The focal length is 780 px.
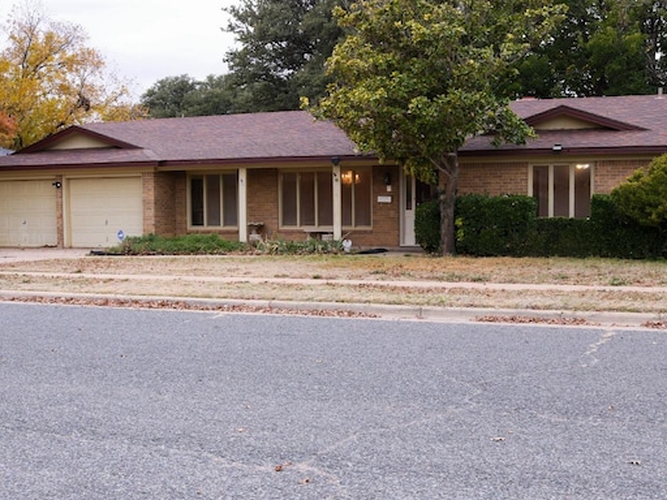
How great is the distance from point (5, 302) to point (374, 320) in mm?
6065

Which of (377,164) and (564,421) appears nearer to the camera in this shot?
(564,421)

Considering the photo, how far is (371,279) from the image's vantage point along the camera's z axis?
13889 millimetres

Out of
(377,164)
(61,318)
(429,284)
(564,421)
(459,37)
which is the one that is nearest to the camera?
(564,421)

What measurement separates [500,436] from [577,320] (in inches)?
203

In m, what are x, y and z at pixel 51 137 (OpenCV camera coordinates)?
(-8.84, -3.53, 24.64)

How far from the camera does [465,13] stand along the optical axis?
697 inches

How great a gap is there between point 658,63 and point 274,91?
19028 mm

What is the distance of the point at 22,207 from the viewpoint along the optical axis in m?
24.5

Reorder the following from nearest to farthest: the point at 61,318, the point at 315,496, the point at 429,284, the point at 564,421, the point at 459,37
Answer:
the point at 315,496
the point at 564,421
the point at 61,318
the point at 429,284
the point at 459,37

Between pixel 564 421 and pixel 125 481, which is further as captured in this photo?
pixel 564 421

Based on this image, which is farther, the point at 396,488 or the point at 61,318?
the point at 61,318

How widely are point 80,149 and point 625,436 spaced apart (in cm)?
2247

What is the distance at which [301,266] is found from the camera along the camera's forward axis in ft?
54.1

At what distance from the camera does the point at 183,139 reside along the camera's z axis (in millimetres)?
24667

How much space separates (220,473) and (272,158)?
17.7 meters

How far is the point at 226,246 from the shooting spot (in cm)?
2096

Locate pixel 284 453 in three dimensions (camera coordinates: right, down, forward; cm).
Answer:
(-29, 121, 463)

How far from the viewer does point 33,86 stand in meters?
33.3

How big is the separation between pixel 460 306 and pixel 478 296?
3.32 feet

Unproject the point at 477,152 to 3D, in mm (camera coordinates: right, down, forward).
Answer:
(3663, -2470, 19915)

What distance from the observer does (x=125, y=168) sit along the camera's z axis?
75.5 ft

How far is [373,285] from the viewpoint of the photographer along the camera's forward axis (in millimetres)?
12857
